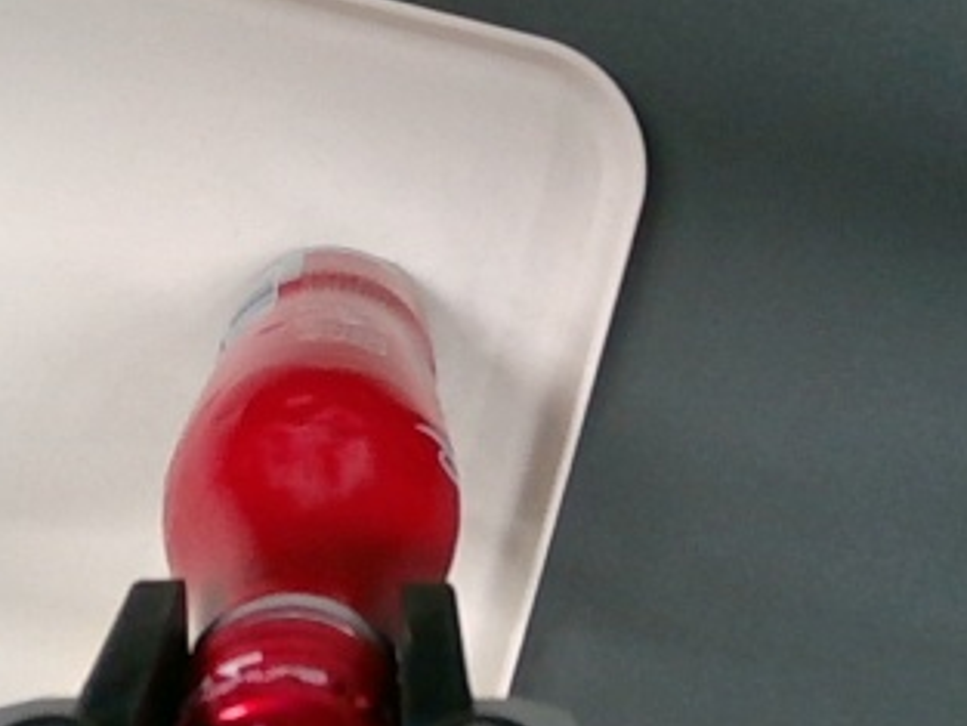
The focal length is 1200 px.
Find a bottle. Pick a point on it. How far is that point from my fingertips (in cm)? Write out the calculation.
Where the fingertips would meet: pixel (276, 648), depth ≈ 15.5 cm
Bottle: pixel (313, 492), depth ≈ 17.8 cm
Forward = object depth − fingertip depth = 17.8 − 15.5 = 2.3 cm
Right of the fingertips ≈ 0.4 cm
Down from the fingertips ≈ -1.5 cm
Total distance = √(forward² + right² + down²) = √(2.3² + 0.4² + (-1.5)²) = 2.8 cm
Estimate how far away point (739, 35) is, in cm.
30.9
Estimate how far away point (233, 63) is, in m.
0.315
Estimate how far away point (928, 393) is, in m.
0.309
